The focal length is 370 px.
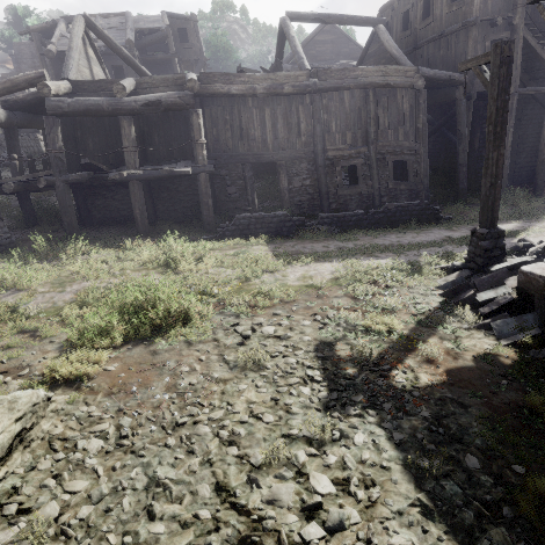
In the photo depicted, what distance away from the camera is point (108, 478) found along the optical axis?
12.3ft

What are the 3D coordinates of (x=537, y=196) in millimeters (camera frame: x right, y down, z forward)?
(13681, -3905, 18391)

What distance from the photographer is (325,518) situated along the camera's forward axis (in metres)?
3.18

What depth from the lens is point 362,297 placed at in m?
7.50

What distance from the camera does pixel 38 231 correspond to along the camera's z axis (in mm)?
14710

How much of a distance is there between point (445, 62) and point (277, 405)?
64.6 feet

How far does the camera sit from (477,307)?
6.86m

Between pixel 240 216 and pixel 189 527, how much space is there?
10540mm

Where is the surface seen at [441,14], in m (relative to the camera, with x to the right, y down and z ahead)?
(8.13, -12.32, 17.97)

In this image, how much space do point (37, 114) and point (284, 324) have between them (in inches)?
651

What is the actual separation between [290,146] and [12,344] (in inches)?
499

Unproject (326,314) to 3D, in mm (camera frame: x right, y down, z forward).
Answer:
(1059, 827, 7078)

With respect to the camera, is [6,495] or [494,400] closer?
[6,495]

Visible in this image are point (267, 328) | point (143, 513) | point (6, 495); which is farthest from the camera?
point (267, 328)

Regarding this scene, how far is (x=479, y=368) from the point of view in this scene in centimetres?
516

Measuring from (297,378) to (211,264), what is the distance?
552cm

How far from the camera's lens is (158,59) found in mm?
29375

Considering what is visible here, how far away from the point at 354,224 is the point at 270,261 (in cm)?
505

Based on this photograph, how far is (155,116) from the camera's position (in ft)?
49.2

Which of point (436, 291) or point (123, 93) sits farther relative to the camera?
point (123, 93)

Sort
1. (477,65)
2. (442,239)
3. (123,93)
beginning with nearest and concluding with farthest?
(477,65), (442,239), (123,93)

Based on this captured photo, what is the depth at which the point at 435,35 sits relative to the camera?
18406 mm

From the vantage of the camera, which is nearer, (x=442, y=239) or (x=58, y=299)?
(x=58, y=299)
